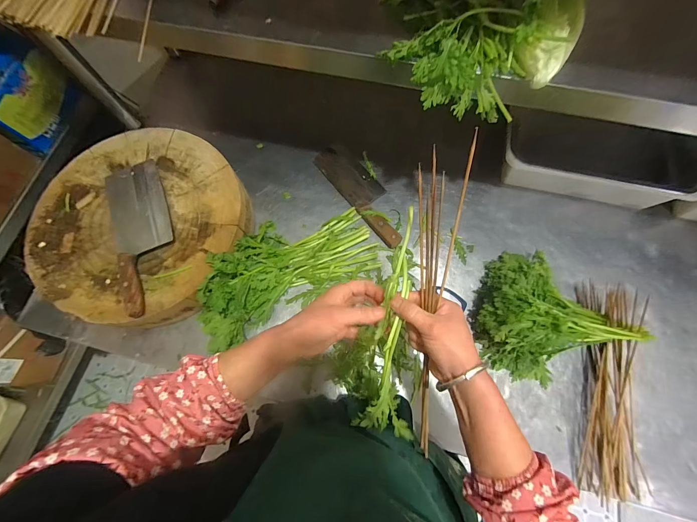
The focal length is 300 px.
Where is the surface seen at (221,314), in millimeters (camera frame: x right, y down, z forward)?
(-237, 101, 565)

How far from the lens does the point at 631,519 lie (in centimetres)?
107.1

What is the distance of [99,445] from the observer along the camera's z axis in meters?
0.271

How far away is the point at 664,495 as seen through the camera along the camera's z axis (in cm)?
49.1

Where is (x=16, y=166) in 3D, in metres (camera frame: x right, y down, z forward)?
(-0.968, -0.275, 0.881)

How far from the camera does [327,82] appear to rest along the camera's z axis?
74.0 centimetres

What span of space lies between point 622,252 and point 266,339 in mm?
740

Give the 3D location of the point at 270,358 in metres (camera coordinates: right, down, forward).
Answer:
(-0.092, 0.114, 0.356)

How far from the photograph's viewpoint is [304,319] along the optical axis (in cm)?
36.4

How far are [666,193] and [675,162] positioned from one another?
0.194ft

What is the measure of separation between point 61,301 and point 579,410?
943 mm

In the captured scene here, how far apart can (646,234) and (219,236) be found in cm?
88.2

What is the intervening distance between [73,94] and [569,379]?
1.524m

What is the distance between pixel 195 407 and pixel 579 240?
75.1 cm

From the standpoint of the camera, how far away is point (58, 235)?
1.936 ft

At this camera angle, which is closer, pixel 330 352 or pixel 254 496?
pixel 254 496

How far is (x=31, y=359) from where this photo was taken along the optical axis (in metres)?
1.043

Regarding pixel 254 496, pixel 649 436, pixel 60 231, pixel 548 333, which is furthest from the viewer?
pixel 60 231

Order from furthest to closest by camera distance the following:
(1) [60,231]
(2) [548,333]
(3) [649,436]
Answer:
(1) [60,231] → (3) [649,436] → (2) [548,333]

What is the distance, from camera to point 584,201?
2.112ft

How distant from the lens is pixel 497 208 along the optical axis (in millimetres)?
659

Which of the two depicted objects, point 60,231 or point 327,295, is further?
point 60,231

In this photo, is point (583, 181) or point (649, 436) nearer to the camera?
point (649, 436)
